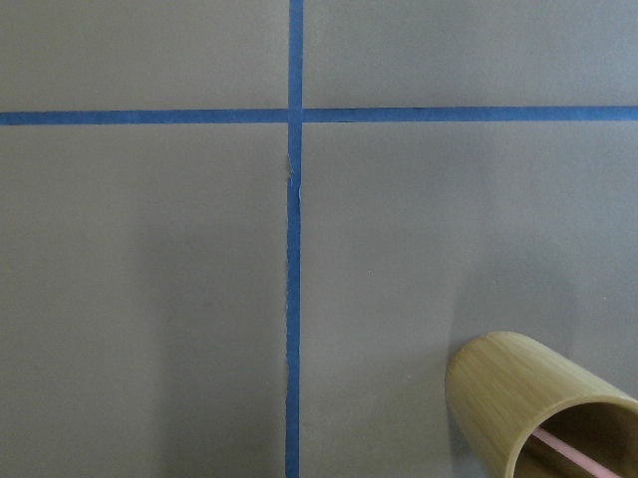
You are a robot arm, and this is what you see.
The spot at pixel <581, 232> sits 32.6 centimeters from the camera.
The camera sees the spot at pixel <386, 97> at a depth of 33.1 centimeters.
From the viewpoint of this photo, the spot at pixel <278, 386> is 34.0 centimeters away.
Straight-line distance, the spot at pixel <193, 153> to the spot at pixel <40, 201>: 12.3 centimeters.
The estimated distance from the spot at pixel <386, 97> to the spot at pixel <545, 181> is 12.8 centimeters.
